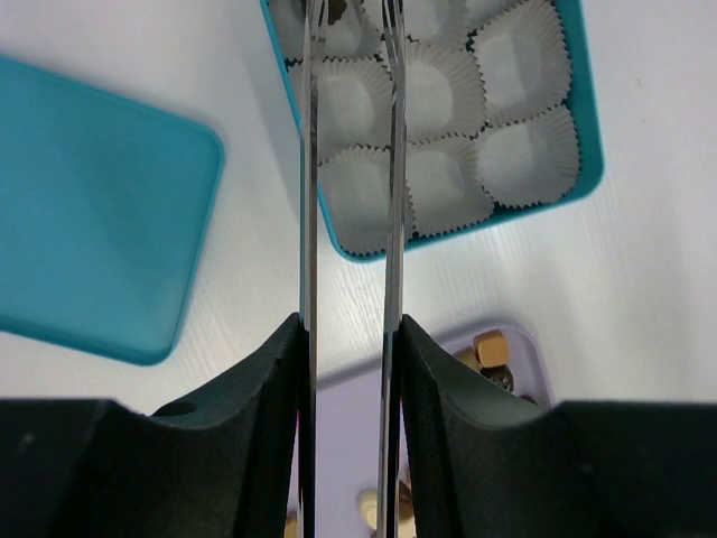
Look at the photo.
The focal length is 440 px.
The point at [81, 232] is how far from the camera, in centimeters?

Around 31.4 centimeters

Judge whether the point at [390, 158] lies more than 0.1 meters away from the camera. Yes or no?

Yes

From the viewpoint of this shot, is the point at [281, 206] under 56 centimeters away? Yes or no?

Yes

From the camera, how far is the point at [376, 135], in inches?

Around 11.9 inches

